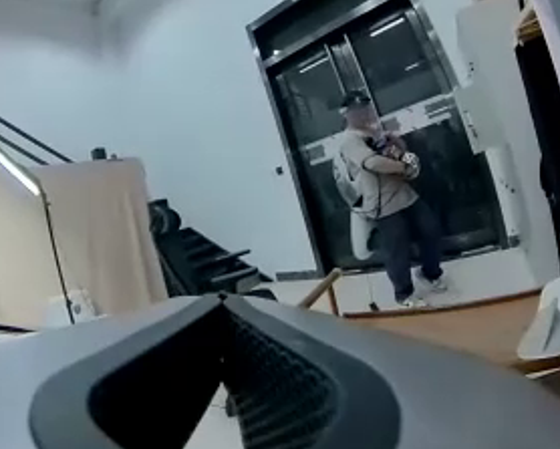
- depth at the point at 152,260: 2.97 m
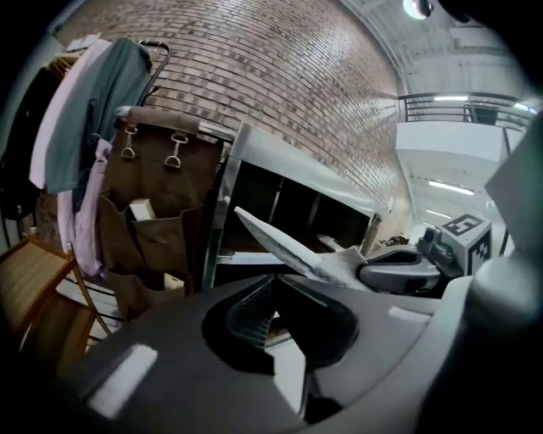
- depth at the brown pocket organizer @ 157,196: 0.21 m
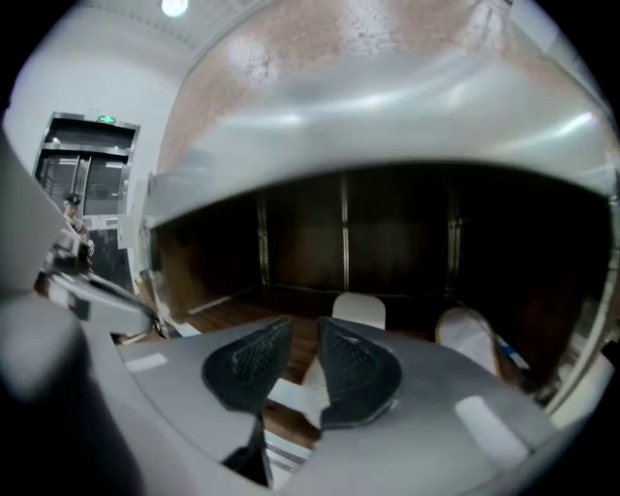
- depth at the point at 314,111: 0.07 m
